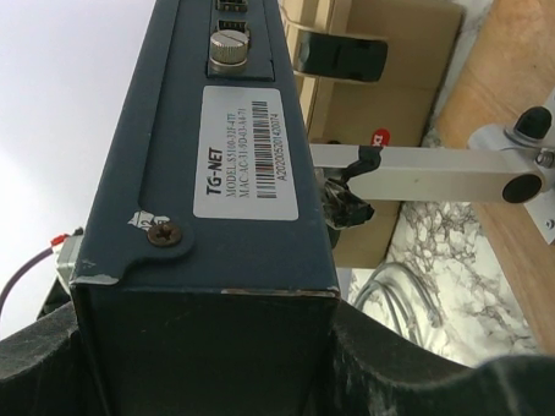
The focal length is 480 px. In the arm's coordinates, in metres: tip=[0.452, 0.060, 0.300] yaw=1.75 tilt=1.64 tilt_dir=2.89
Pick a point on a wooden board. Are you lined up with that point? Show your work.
Wooden board: at (554, 26)
Going straight down, the gripper lands: right of the picture
Error right in the picture ≈ 0.092 m (measured in the arm's xy plane; from this camera angle, the point appears left of the landing spot)
Error up in the picture ≈ 0.315 m
Picture right, in the arm's axes = (cos(yaw), sin(yaw)) = (cos(1.75), sin(1.75)) = (-0.178, 0.984)
Picture up, in the arm's axes = (-sin(yaw), cos(yaw)) = (-0.984, -0.178)
Move = error right × picture right + error up × picture up = 0.092 × (-0.178, 0.984) + 0.315 × (-0.984, -0.178) = (-0.326, 0.034) m
Goal = tip + move = (0.452, 0.060) + (-0.326, 0.034) = (0.126, 0.094) m
Distance to move = √((-0.326)² + 0.034²) = 0.328 m
Lined up (within 0.02 m)? 0.328 ≥ 0.02, so no
